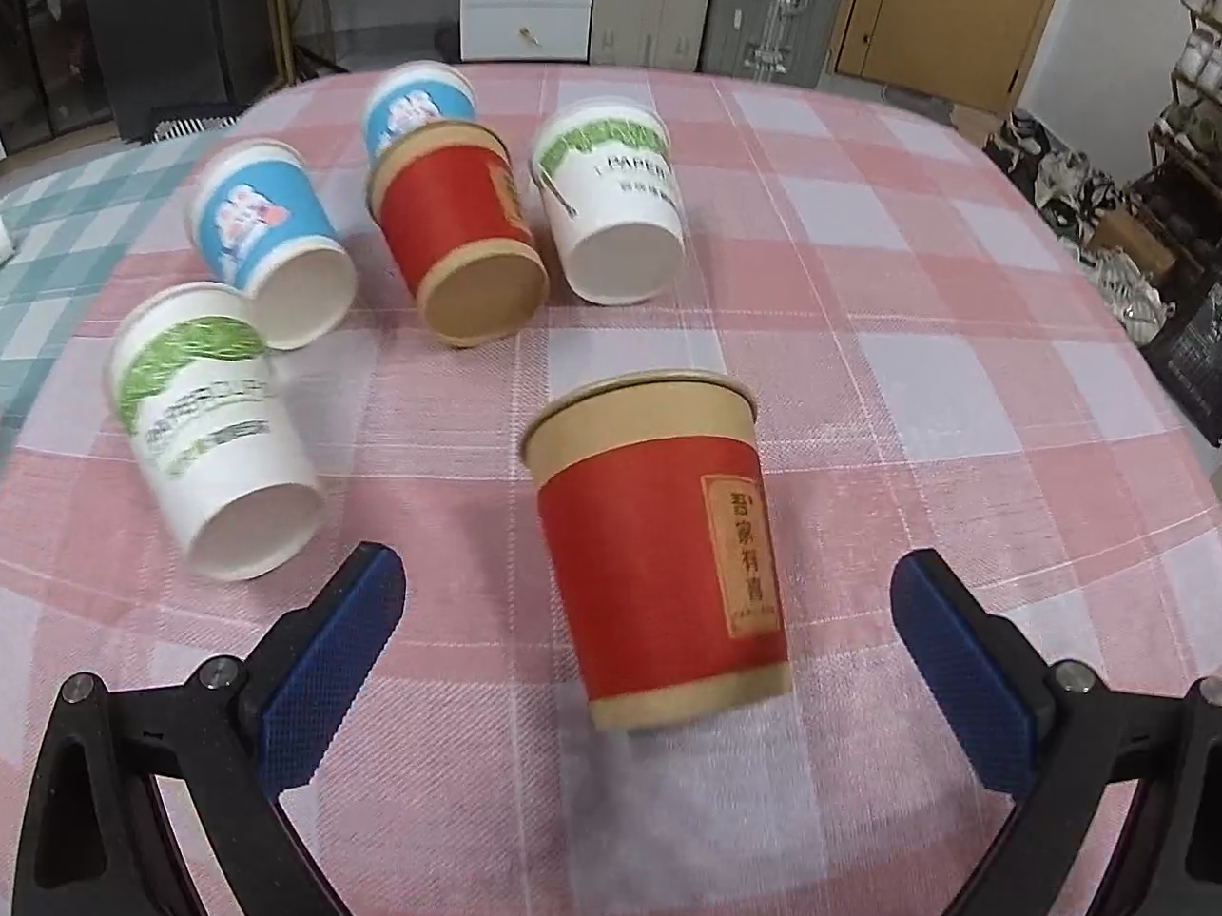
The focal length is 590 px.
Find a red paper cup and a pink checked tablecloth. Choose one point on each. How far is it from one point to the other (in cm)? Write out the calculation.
Red paper cup: pixel (663, 544), depth: about 13.3 cm
Pink checked tablecloth: pixel (948, 354), depth: about 28.0 cm
Offset across the image: about 16.4 cm
Depth offset = 28.0 - 13.3 = 14.7 cm
Distance = sqrt(offset across the image^2 + depth offset^2) = sqrt(16.4^2 + 14.7^2) = 22.0 cm
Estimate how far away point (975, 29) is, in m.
1.823
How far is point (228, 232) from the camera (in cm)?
19.8
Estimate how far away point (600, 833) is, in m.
0.133
